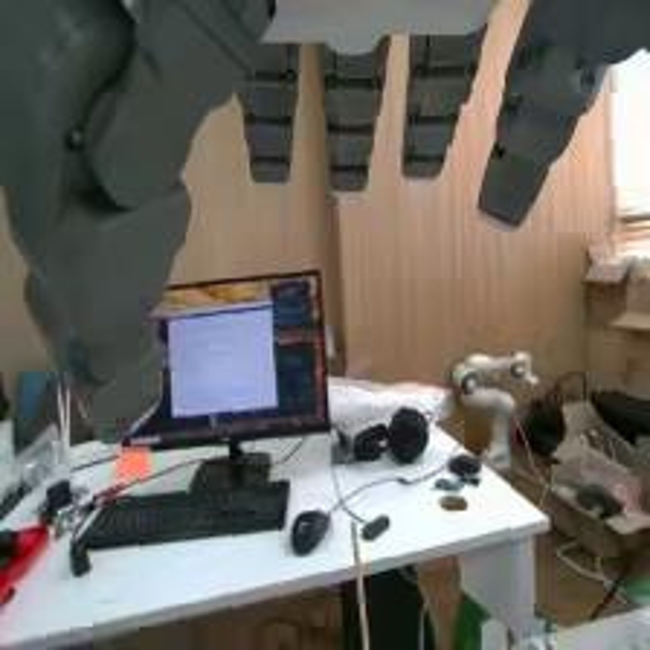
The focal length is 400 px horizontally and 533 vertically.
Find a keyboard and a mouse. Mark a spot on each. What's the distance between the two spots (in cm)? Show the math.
Keyboard: pixel (259, 509), depth ≈ 86.2 cm
Mouse: pixel (309, 529), depth ≈ 75.1 cm
Gap in the image plane ≈ 11.3 cm
Depth gap = 86.2 - 75.1 = 11.1 cm
Distance = √(gap in the image plane² + depth gap²) = √(11.3² + 11.1²) = 15.8 cm
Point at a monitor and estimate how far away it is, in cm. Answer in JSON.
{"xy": [245, 361], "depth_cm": 102.0}
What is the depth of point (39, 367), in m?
2.438
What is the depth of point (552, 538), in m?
1.955
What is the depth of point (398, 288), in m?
2.563
